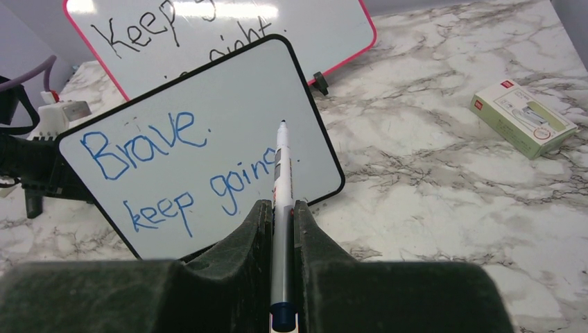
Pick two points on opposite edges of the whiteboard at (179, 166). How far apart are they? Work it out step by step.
Actual span ≈ 29.2 cm
Opposite edges: (96, 202), (316, 108)
Span in the image = √((316 − 96)² + (202 − 108)²) = 239 px
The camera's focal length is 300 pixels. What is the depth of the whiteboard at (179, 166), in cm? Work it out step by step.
Depth = focal length × actual span / span in the image = 300 × 29.2 / 239 = 36.7 cm
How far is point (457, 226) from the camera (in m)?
0.363
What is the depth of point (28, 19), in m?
0.757
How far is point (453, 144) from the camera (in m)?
0.422
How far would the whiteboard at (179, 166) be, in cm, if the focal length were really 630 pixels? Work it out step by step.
Depth = focal length × actual span / span in the image = 630 × 29.2 / 239 = 77.0 cm
